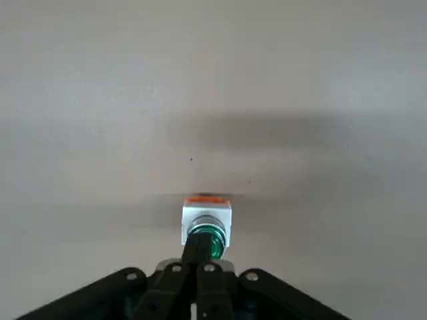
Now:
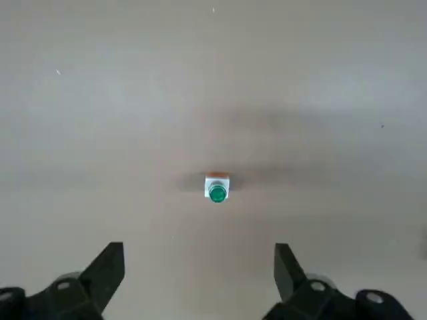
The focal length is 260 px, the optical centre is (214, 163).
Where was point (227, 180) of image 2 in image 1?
[227, 210]
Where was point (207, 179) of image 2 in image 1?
[186, 207]
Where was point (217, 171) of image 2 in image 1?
[209, 190]
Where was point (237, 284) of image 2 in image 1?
out of view
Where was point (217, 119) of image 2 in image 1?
[206, 89]
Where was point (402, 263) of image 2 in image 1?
out of view
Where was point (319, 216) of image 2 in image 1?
[399, 270]
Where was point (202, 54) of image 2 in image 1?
out of view
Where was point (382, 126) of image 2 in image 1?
out of view
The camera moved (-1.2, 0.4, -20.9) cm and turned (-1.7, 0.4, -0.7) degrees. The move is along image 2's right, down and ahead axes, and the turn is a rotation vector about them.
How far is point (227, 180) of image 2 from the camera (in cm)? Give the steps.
Same point in image 1: (227, 210)
Lens distortion: small
Corrected for the turn = (227, 210) rotated by (1.7, -0.4, 0.7) degrees = (225, 202)
Shift in y = 202 - 180 = 22 px
Pixels from centre = 202 - 163 = 39 px
Depth = (focal length * move down - pixels from centre * move ahead) / shift = (260 * 0.4 - 39 * (-20.9)) / 22 = (104 - (-815.1)) / 22 = 919.1 / 22 = 41.8 cm
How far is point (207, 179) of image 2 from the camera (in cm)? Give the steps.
Same point in image 1: (186, 207)
Lens distortion: small
Corrected for the turn = (186, 207) rotated by (1.7, -0.4, 0.7) degrees = (184, 199)
Shift in x = 184 - 207 = -23 px
Pixels from centre = 184 - 214 = -30 px
Depth = (focal length * move right - pixels from centre * move ahead) / shift = (260 * (-1.2) - (-30) * (-20.9)) / (-23) = (-312 - 627) / (-23) = -939 / (-23) = 40.8 cm
